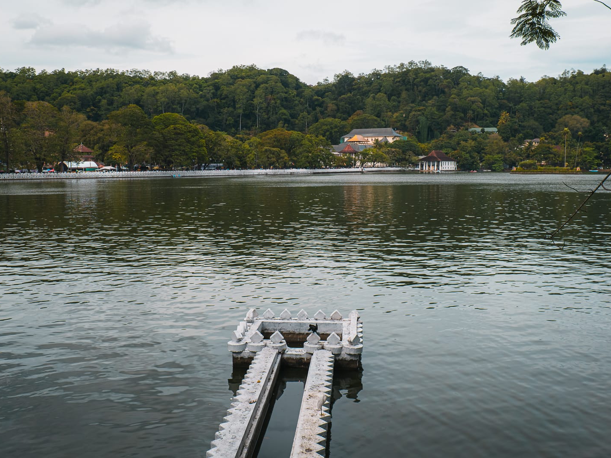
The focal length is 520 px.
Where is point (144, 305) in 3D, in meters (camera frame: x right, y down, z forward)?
(-5.05, 2.41, 16.25)

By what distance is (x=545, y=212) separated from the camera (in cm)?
4317

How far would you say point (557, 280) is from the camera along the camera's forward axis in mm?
19551

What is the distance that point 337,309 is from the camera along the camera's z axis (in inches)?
606

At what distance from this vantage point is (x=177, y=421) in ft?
30.0

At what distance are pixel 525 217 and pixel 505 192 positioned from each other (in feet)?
102

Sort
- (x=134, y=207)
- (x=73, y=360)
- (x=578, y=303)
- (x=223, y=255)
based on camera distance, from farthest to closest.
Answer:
(x=134, y=207), (x=223, y=255), (x=578, y=303), (x=73, y=360)

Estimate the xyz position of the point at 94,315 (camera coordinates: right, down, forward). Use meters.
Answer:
(-6.18, 2.54, 15.21)

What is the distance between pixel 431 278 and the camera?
19775mm

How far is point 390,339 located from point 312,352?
266cm

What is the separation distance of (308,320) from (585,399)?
245 inches

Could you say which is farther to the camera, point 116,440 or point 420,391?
point 420,391

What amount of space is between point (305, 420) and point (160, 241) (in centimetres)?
2241

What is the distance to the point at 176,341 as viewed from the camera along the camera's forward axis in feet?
42.8

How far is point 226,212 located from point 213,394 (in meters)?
33.9

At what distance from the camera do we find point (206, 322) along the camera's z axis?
1460 cm

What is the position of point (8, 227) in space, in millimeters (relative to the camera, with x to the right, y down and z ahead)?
(-19737, -110, 34490)

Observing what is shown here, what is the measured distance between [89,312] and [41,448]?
752 cm

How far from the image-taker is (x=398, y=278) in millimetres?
19898

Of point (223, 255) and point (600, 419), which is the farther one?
point (223, 255)

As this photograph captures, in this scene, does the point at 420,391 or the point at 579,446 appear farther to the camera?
the point at 420,391

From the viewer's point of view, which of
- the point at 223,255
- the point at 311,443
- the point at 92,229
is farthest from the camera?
the point at 92,229

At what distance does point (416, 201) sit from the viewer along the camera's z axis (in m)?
55.1
